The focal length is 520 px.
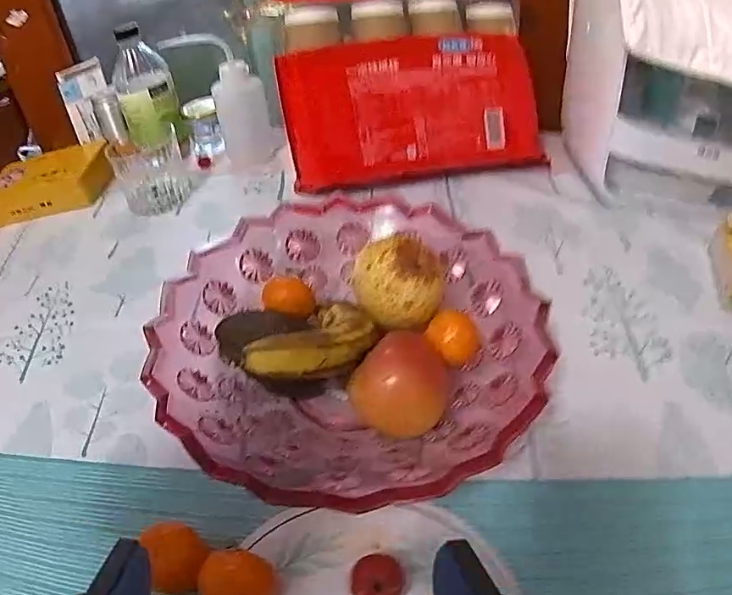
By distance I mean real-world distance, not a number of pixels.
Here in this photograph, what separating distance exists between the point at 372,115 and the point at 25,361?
0.419 m

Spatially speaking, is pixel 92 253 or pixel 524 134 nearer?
pixel 92 253

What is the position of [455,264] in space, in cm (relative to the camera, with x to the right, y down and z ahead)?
(7.1, -2.8, 41.0)

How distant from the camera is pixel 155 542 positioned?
0.261 m

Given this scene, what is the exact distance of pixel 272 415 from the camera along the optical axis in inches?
13.87

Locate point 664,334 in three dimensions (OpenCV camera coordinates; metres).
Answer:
(0.276, 0.019, 0.421)

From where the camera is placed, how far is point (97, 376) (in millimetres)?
397

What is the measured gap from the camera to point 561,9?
1.854 ft

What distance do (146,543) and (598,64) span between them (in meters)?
0.589

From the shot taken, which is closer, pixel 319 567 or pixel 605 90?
pixel 319 567

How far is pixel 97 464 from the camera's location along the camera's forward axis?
0.337m

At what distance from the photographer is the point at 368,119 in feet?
1.687

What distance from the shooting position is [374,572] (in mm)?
258

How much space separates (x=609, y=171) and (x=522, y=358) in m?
0.319

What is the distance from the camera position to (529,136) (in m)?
0.564

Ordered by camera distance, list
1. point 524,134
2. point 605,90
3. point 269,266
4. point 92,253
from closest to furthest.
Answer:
point 269,266 → point 605,90 → point 92,253 → point 524,134

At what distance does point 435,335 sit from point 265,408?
0.130m

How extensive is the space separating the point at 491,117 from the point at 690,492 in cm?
41.5

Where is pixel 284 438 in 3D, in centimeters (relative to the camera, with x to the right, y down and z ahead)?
(-5.4, 9.3, 33.2)

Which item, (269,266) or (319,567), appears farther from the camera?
(269,266)

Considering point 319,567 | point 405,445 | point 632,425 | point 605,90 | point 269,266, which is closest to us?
point 319,567

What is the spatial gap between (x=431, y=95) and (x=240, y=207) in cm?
24.1

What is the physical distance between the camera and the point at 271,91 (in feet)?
2.209
